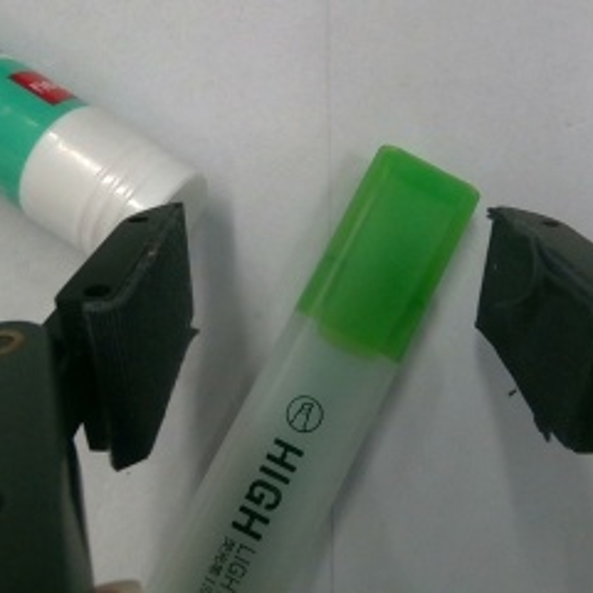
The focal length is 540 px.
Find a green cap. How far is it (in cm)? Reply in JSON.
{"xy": [394, 240], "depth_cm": 10.6}
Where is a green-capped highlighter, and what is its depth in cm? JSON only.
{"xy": [287, 450], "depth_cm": 10.2}
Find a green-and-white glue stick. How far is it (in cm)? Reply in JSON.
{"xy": [67, 161], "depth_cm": 9.6}
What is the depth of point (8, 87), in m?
0.098
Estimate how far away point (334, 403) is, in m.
0.103
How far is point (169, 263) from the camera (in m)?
0.087
